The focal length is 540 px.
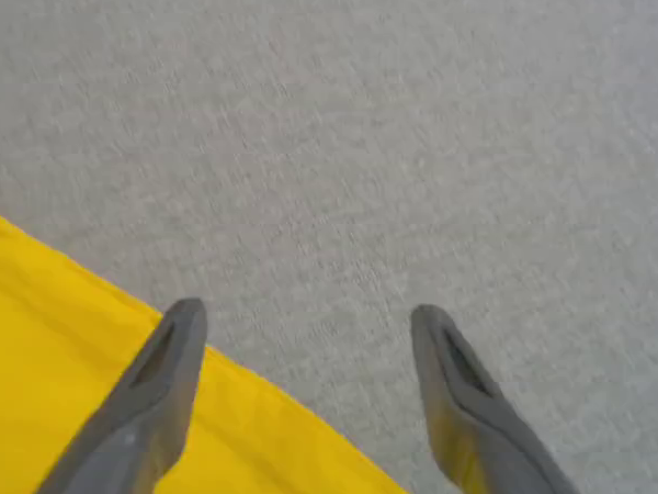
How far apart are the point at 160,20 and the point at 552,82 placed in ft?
0.501

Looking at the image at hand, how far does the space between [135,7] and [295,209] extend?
4.63 inches

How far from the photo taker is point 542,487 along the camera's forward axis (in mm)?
69

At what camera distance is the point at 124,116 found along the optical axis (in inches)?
7.47

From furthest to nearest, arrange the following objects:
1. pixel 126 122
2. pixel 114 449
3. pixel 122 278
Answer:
pixel 126 122, pixel 122 278, pixel 114 449

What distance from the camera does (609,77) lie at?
8.35 inches

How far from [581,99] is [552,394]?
0.111 m

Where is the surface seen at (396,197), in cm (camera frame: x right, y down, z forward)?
(2.2, -1.6, 18.1)

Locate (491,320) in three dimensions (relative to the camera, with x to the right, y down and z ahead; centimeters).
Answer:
(4.9, 2.2, 16.5)

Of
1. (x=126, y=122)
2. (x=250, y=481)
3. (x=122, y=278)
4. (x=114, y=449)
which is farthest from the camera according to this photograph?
(x=126, y=122)

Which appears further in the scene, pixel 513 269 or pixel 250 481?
pixel 513 269

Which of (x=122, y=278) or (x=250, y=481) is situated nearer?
(x=250, y=481)

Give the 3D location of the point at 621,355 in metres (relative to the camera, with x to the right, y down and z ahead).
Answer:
(0.085, 0.032, 0.163)

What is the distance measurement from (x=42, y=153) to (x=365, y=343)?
0.418 feet

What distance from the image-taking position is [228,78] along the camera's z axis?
0.201 m

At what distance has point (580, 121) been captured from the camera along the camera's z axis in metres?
0.201

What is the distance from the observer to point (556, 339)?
6.46 inches

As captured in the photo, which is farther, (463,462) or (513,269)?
(513,269)

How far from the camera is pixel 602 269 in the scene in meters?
0.175

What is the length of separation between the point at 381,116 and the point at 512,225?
5.9cm

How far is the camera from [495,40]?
21.8 cm

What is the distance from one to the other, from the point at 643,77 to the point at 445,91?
0.251 ft

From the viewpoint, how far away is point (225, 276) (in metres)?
0.164
